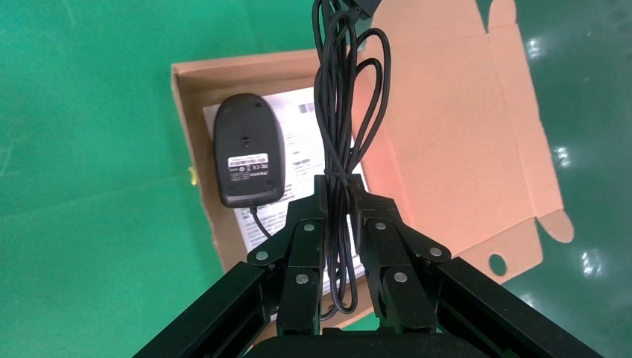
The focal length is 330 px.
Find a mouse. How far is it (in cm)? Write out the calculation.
Location: (249, 159)
Endpoints: (244, 94), (253, 205)
Size in the image = sqrt((253 - 244)^2 + (205 - 94)^2) = 111 px
True size ≈ 9.4 cm
Depth = focal length * true size / size in the image = 330 * 9.4 / 111 = 27.9 cm
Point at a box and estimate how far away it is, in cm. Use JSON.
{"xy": [203, 156], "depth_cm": 29.1}
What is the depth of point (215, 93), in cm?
30.1
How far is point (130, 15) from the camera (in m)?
0.29
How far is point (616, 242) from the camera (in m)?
0.47
